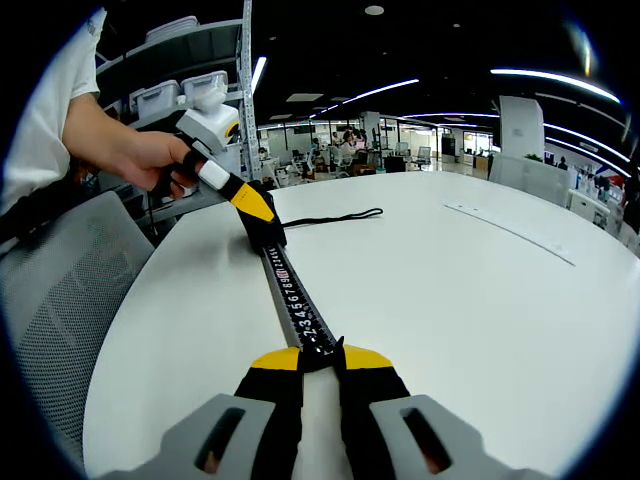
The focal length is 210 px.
Prompt: Where in the image can you see any case?
Response: (265, 234)

Prompt: Please estimate how far the spot at pixel (443, 389) lies from the spot at pixel (342, 246). Answer in a sentence.
Response: The 3D distance between the spot at pixel (443, 389) and the spot at pixel (342, 246) comes to 20.1 cm.

